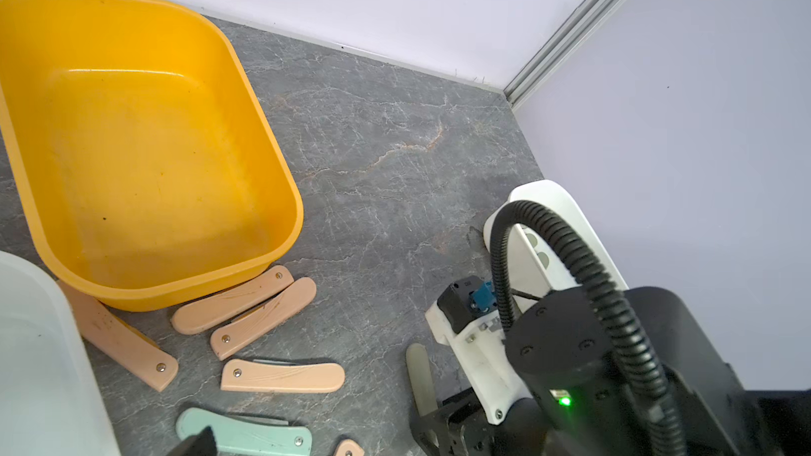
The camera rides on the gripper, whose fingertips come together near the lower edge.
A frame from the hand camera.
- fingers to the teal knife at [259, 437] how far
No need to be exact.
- Approximately 0.19m.
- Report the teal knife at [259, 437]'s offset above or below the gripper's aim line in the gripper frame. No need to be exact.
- 0.13m down.
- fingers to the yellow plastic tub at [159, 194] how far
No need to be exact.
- Approximately 0.29m.
